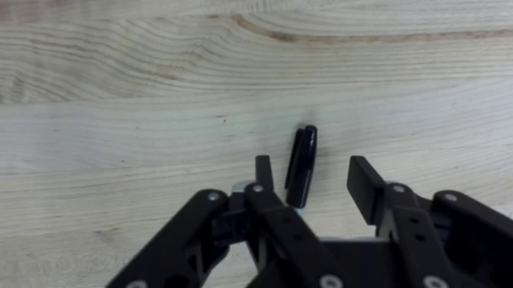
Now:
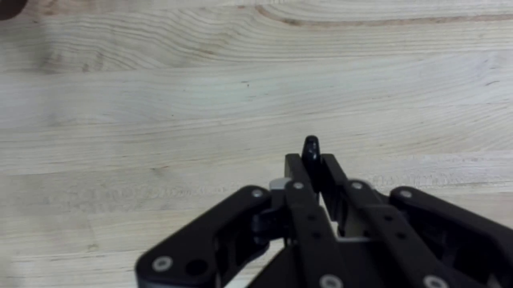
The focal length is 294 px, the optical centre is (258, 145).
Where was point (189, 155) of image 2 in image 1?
[147, 214]
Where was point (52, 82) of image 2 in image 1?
out of view
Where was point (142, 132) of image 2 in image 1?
[81, 184]
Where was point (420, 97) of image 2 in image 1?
[453, 135]
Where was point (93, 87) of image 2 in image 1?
[11, 124]
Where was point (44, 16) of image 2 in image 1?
out of view
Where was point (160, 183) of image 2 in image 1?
[108, 251]
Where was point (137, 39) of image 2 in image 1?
[70, 59]
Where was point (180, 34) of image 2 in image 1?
[130, 53]
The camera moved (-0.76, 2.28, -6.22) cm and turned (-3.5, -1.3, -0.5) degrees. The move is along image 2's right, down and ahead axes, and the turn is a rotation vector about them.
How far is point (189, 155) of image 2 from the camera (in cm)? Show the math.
Match in image 1: (147, 214)
Lens distortion: small
Corrected for the turn = (147, 214) rotated by (3.5, 1.3, 0.5) degrees = (155, 194)
Parallax in y = 194 - 155 = 39 px
Pixels from centre = 194 - 145 = 49 px
Depth = (focal length × move down - pixels from centre × move ahead) / parallax = (294 × 2.28 - 49 × (-6.22)) / 39 = (670.32 - (-304.78)) / 39 = 975.1 / 39 = 25.0 cm
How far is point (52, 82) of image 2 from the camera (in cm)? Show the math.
Match in image 1: out of view, so can't triangulate
Depth by eye ≈ 23.3 cm
